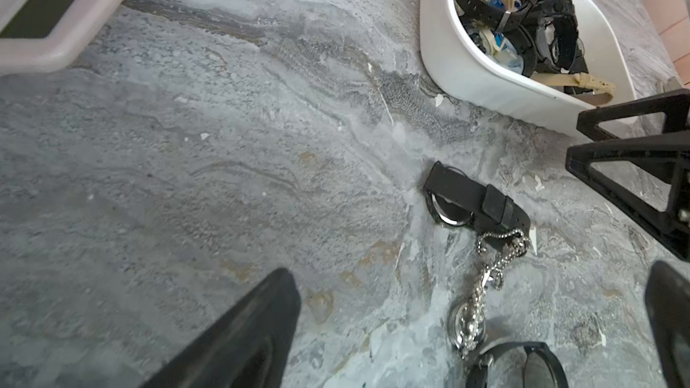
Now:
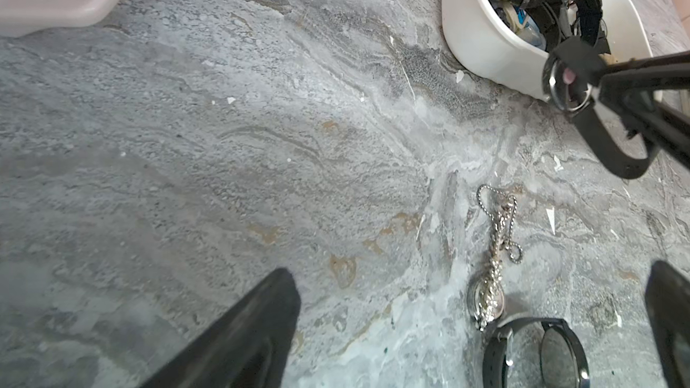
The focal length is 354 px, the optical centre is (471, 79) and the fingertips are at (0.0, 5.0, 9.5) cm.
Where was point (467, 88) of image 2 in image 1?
[446, 112]
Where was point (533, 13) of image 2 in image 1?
[510, 36]
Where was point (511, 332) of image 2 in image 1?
[493, 359]
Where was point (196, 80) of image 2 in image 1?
[168, 117]
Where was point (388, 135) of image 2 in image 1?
[366, 164]
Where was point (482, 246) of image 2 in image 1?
[462, 271]
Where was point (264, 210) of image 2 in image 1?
[238, 246]
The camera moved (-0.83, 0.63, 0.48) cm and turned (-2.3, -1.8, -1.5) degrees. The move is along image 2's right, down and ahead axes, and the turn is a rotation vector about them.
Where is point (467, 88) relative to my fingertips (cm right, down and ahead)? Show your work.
In image 1: (446, 112)
Lens distortion: small
Without the rotation = (446, 112) rotated by (2.3, 1.8, 1.5) degrees = (457, 97)
Parallax in x = 457 − 467 = -10 px
Pixels from centre = 457 − 471 = -14 px
Depth = (focal length × move right − pixels from centre × move ahead) / parallax = (354 × (-0.83) − (-14) × 0.48) / (-10) = (-293.82 − (-6.72)) / (-10) = -287.1 / (-10) = 28.7 cm
Right of the camera = (x − centre x) × depth / focal length = (467 − 471) × 28.7 / 354 = -0.3 cm
Down from the camera = (y − centre y) × depth / focal length = (88 − 79) × 28.7 / 354 = 0.7 cm
From the fingertips = (right, down, depth) − fingertips = (-0.3, 0.7, 28.7) − (0.0, 5.0, 9.5) = (-0.3, -4.3, 19.2) cm
Would the fingertips close on that exact spot? no
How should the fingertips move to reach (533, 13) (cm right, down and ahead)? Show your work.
In image 1: (510, 36)
Lens distortion: small
Without the rotation = (510, 36) rotated by (2.3, 1.8, 1.5) degrees = (523, 22)
Parallax in x = 523 − 533 = -10 px
Pixels from centre = 523 − 471 = 52 px
Depth = (focal length × move right − pixels from centre × move ahead) / parallax = (354 × (-0.83) − 52 × 0.48) / (-10) = (-293.82 − 24.96) / (-10) = -318.78 / (-10) = 31.9 cm
Right of the camera ≈ 5.5 cm
Down from the camera ≈ -5.5 cm
From the fingertips = (right, down, depth) − fingertips = (5.5, -5.5, 31.9) − (0.0, 5.0, 9.5) = (5.5, -10.5, 22.4) cm
Would the fingertips close on that exact spot? no
